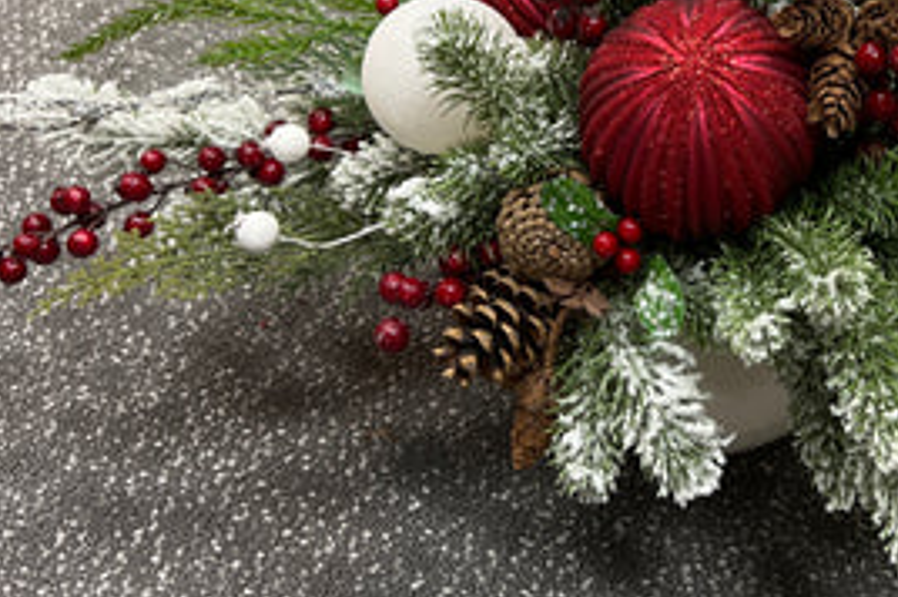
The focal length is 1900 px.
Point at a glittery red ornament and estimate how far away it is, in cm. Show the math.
Position in the image: (695, 115)
Edge pixels: (665, 1), (728, 233)
Size in pixels = sqrt((728 - 665)^2 + (233 - 1)^2) = 240 px
Actual size ≈ 9.5 cm
Depth = focal length * actual size / size in pixels = 1900 * 9.5 / 240 = 75.2 cm
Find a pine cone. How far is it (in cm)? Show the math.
Position in the image: (497, 330)
Edge pixels: (443, 377), (541, 286)
Size in pixels = sqrt((541 - 443)^2 + (377 - 286)^2) = 134 px
Actual size ≈ 5.2 cm
Depth = focal length * actual size / size in pixels = 1900 * 5.2 / 134 = 73.7 cm
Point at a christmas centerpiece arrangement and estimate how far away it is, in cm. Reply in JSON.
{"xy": [748, 132], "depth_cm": 74.9}
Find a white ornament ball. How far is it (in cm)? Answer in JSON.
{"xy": [410, 78], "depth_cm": 78.1}
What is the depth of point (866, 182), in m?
0.77
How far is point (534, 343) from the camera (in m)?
0.75
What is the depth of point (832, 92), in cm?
74.5
